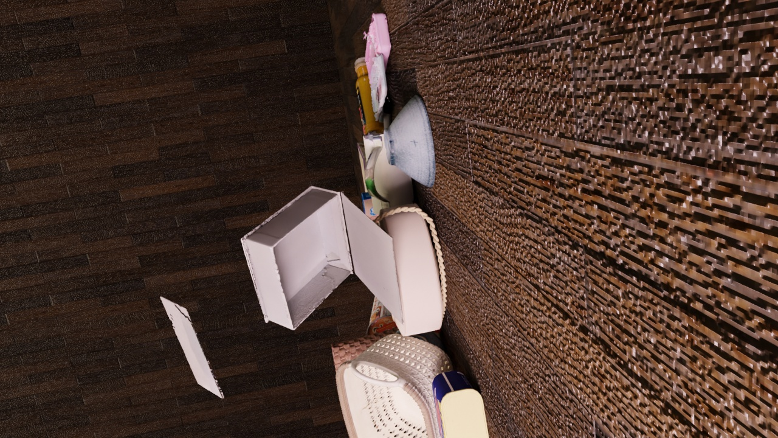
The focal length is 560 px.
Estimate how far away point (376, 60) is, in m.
1.043
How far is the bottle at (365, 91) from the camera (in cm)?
124.5
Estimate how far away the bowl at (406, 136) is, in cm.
82.1
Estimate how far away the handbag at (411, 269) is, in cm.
92.3
